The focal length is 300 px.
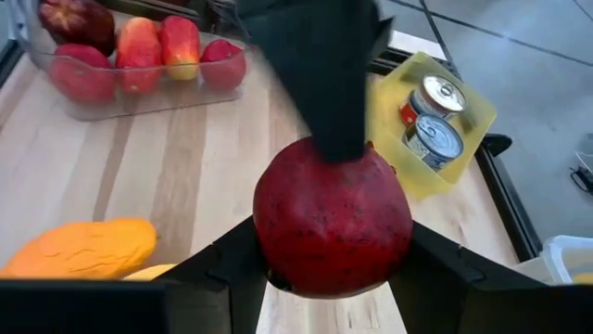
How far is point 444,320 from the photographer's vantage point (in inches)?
2.56

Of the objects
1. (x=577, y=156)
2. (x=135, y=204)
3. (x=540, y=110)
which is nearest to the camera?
(x=135, y=204)

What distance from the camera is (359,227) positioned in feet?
0.231

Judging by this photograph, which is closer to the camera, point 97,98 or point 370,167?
point 370,167

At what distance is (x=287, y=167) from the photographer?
7.9 cm

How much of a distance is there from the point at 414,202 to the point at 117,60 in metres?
0.453

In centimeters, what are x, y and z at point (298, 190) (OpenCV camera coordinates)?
(0.0, 0.5, 7.4)

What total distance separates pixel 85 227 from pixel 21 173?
0.376 feet

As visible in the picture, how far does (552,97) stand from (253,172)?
11.788 ft

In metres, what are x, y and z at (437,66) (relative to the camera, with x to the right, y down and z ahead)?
(0.268, -0.195, 0.571)

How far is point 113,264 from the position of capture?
25.9 centimetres

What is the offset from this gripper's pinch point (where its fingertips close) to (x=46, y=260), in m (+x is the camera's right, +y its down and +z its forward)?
(-0.216, 0.056, 0.135)

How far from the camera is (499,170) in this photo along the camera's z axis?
1.811 feet

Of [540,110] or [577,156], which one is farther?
[540,110]

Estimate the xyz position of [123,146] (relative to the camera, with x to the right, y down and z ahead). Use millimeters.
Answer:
(-209, -27, 360)

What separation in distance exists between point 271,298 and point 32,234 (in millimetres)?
241

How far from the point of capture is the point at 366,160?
0.080 m

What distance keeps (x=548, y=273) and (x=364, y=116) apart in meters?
0.344

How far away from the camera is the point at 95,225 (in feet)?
0.896

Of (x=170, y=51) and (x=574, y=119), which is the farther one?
(x=574, y=119)

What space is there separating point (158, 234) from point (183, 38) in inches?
10.16

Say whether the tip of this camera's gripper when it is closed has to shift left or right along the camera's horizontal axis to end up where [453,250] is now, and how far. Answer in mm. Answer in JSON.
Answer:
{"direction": "right", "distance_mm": 27}

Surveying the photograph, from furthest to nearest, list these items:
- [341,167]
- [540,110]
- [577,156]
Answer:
[540,110] → [577,156] → [341,167]

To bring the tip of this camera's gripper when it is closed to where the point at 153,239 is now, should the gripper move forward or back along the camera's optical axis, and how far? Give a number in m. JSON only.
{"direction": "forward", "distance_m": 0.177}

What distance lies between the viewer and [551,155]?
92.20 inches

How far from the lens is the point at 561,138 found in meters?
2.521

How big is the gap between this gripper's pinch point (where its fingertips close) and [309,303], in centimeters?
26.2
